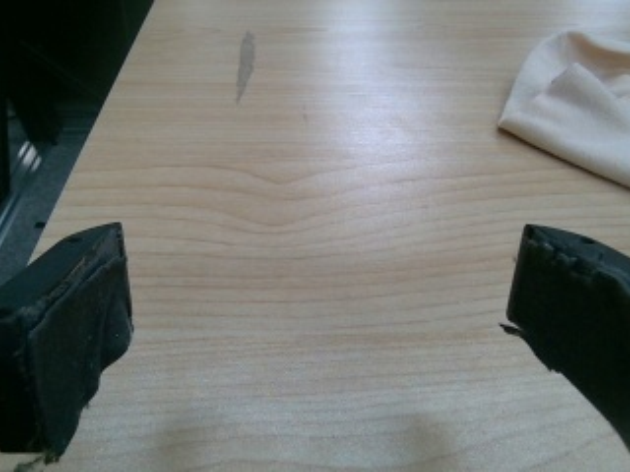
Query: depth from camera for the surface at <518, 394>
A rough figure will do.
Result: 0.13 m.
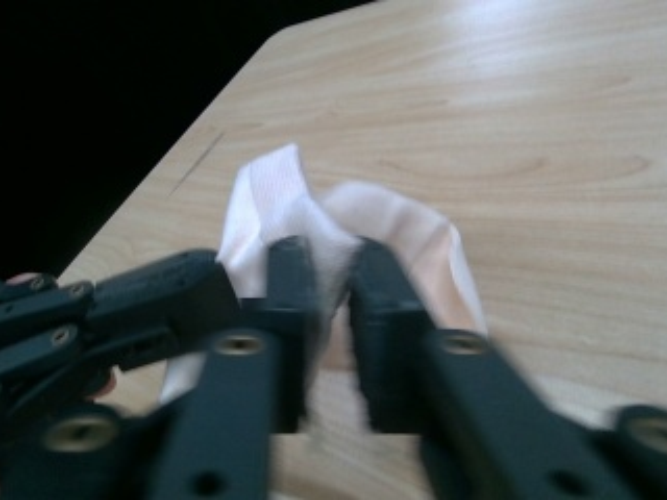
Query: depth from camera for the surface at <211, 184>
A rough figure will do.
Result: 0.39 m.
